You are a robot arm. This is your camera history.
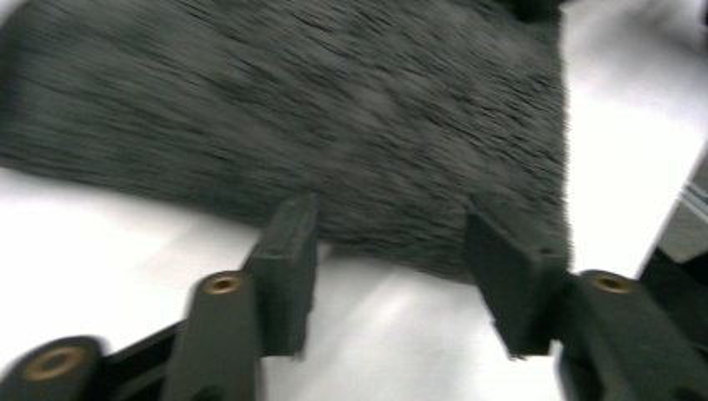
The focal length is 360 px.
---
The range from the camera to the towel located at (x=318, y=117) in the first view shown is 14 centimeters.
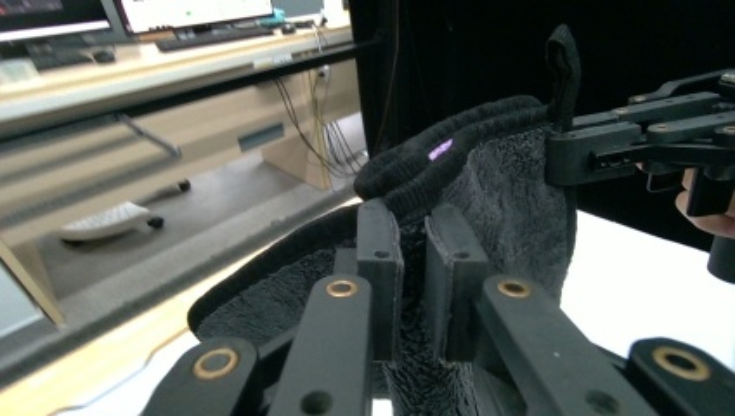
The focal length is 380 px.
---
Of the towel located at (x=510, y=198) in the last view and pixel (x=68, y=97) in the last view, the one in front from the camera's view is the towel located at (x=510, y=198) in the last view.
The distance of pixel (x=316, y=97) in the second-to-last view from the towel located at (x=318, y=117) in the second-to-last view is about 1 centimeter.
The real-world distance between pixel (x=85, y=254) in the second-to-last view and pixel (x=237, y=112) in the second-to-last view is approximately 7 centimeters.
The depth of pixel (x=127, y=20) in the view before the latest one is 14 centimeters.
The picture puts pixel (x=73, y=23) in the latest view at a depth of 133 centimeters.
